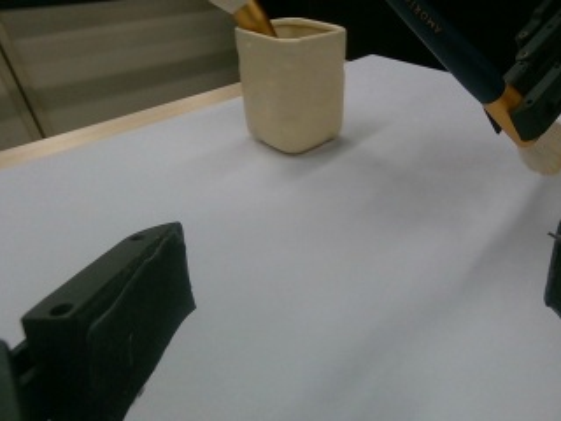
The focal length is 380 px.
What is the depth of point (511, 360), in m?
0.201
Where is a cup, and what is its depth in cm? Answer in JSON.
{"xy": [291, 64], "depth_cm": 31.9}
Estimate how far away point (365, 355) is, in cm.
20.2
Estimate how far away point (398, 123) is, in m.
0.443
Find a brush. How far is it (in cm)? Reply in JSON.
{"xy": [542, 151], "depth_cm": 23.3}
